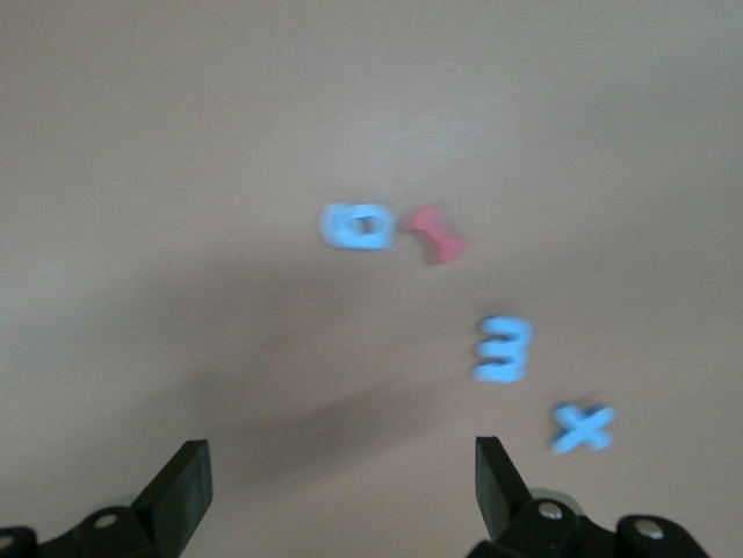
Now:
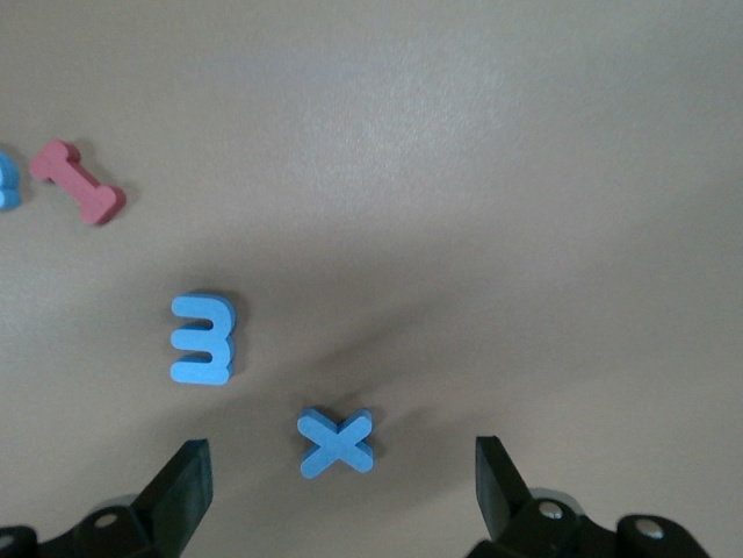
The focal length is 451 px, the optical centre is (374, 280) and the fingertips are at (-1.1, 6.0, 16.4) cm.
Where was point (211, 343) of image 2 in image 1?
[512, 351]
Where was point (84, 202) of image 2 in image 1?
[433, 247]
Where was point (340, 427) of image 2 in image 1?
[587, 417]
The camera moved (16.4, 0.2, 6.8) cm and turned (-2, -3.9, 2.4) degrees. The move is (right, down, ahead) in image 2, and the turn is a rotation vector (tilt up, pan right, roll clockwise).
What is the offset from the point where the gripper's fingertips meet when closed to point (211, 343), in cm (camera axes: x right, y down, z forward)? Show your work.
Same point in image 1: (512, 351)
Lens distortion: small
Corrected for the turn = (512, 351) rotated by (2, 3.9, -2.4) degrees = (548, 330)
Shift in x = 548 - 211 = 337 px
Pixels from centre = 548 - 374 = 174 px
Depth = (focal length * move right - pixels from centre * move ahead) / shift = (451 * 16.4 - 174 * 6.8) / 337 = (7396.4 - 1183.2) / 337 = 6213.2 / 337 = 18.4 cm
Right of the camera = (x - centre x) * depth / focal length = (211 - 374) * 18.4 / 451 = -6.7 cm
Down from the camera = (y - centre y) * depth / focal length = (343 - 280) * 18.4 / 451 = 2.6 cm
From the fingertips = (right, down, depth) - fingertips = (-6.7, 2.6, 18.4) - (-1.1, 6.0, 16.4) = (-5.6, -3.4, 2.0) cm
Would the fingertips close on that exact spot? no
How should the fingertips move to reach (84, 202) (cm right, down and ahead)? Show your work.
Same point in image 1: (433, 247)
Lens distortion: small
Corrected for the turn = (433, 247) rotated by (2, 3.9, -2.4) degrees = (463, 228)
Shift in x = 463 - 84 = 379 px
Pixels from centre = 463 - 374 = 89 px
Depth = (focal length * move right - pixels from centre * move ahead) / shift = (451 * 16.4 - 89 * 6.8) / 379 = (7396.4 - 605.2) / 379 = 6791.2 / 379 = 17.9 cm
Right of the camera ~ -11.7 cm
Down from the camera ~ -3.1 cm
From the fingertips = (right, down, depth) - fingertips = (-11.7, -3.1, 17.9) - (-1.1, 6.0, 16.4) = (-10.6, -9.1, 1.5) cm
Would the fingertips close on that exact spot? no
